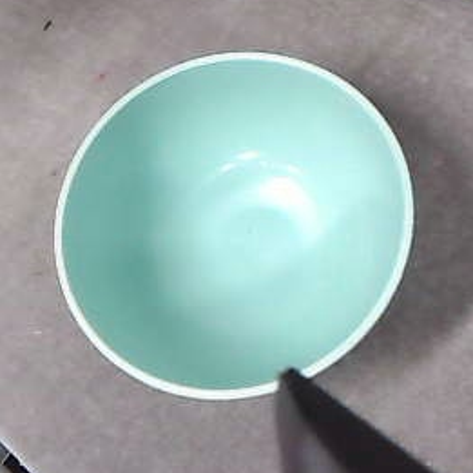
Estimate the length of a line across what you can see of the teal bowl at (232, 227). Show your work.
Real size ≈ 11.9 cm
Opposite edges: (55, 225), (412, 225)
Apparent size = 412 − 55 = 357 px
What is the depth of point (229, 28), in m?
0.36
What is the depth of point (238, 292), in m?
0.31
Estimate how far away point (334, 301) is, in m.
0.28
